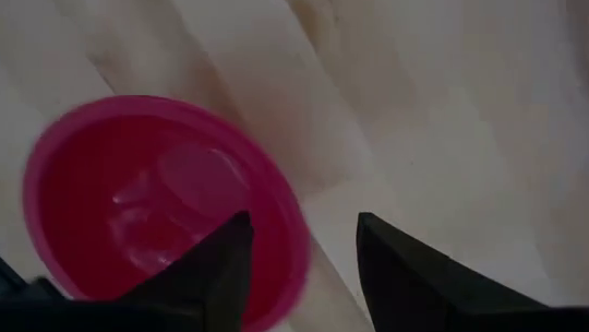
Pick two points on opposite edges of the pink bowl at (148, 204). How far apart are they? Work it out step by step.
Real span ~ 10.8 cm
Opposite edges: (25, 174), (309, 246)
Span in the image = sqrt((309 - 25)**2 + (246 - 174)**2) = 293 px
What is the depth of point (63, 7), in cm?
15.6
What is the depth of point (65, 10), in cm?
15.6
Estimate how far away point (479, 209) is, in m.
0.161
